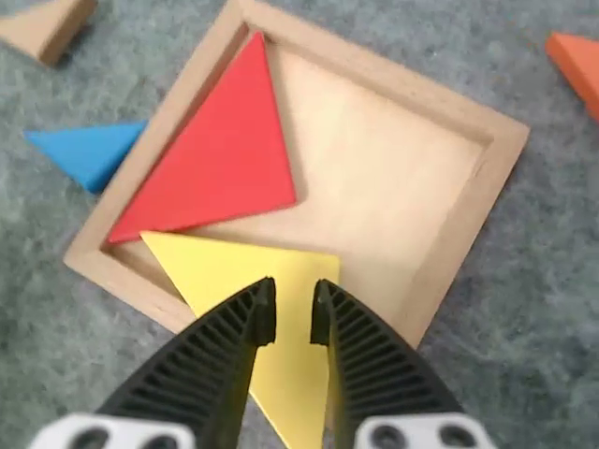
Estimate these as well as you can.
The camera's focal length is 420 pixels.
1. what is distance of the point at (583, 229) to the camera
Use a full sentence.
The camera sees the point at (583, 229) at a depth of 14.9 cm.
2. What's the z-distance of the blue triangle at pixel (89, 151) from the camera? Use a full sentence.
Measured from the camera, the blue triangle at pixel (89, 151) is 15.5 cm away.
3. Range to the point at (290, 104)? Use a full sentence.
The estimated depth of the point at (290, 104) from the camera is 16.2 cm.
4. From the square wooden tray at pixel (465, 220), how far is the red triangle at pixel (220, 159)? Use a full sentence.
The square wooden tray at pixel (465, 220) and the red triangle at pixel (220, 159) sit about 8.8 cm from each other.
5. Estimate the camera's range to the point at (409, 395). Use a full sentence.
Looking through the camera, the point at (409, 395) is about 8.4 cm away.
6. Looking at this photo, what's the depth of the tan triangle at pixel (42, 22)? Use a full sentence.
Along the camera's viewing axis, the tan triangle at pixel (42, 22) is 16.4 cm out.
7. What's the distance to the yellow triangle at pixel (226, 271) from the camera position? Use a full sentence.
The camera sees the yellow triangle at pixel (226, 271) at a depth of 14.3 cm.
